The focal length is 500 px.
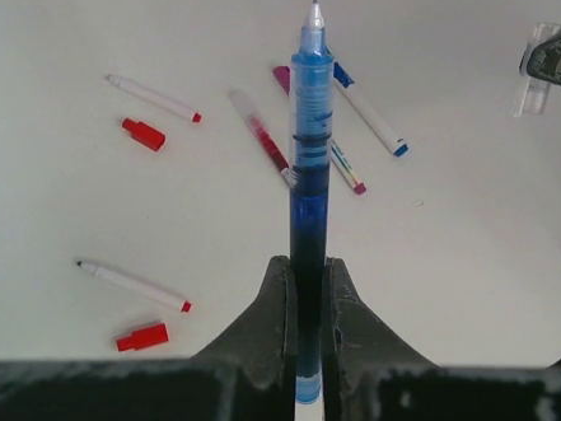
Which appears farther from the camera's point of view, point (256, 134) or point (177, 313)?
point (256, 134)

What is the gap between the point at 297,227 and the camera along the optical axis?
4.82 inches

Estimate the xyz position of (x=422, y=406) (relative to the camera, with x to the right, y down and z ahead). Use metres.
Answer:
(0.010, 0.013, 0.033)

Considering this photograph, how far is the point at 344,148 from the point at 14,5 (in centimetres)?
30.8

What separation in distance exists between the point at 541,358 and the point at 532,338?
0.017 m

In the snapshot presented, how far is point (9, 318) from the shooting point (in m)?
0.345

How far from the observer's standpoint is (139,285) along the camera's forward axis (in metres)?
0.365

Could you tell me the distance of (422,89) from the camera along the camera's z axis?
494mm

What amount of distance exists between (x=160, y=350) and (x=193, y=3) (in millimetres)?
318

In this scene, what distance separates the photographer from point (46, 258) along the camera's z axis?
14.31 inches

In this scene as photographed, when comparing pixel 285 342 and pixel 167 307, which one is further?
pixel 167 307

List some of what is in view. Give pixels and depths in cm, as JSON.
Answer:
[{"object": "blue pen", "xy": [309, 151], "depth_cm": 11.2}, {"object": "blue-ended pen", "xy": [369, 126], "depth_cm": 46.3}, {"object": "thin white pens", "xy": [153, 98], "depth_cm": 42.3}]

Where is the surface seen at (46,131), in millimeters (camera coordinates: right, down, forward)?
(-182, -62, 398)

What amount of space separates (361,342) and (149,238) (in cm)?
32.0

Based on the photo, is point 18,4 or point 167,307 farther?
point 18,4

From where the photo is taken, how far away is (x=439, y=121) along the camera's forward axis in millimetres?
483

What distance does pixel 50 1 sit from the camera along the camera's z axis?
17.40 inches

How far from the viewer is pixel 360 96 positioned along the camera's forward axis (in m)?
0.463
